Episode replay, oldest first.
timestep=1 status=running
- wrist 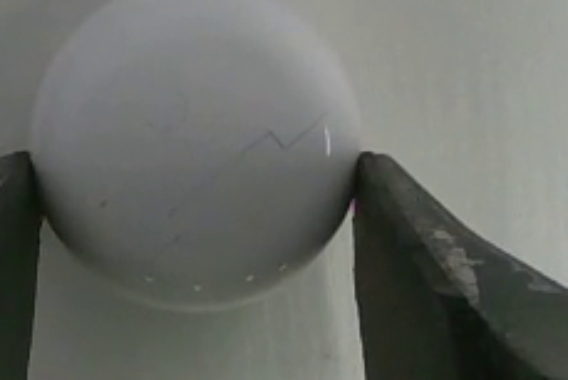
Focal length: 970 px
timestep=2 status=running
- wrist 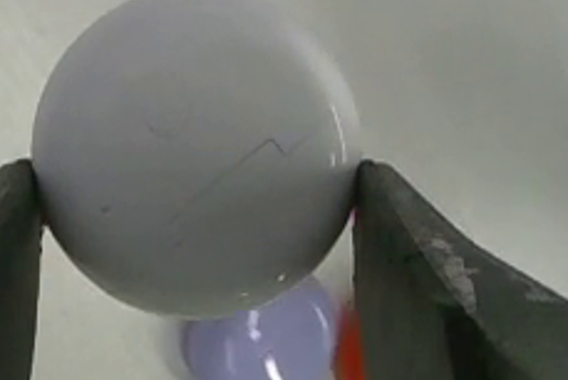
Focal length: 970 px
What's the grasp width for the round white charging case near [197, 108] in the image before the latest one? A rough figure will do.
Best guess: 5 centimeters.

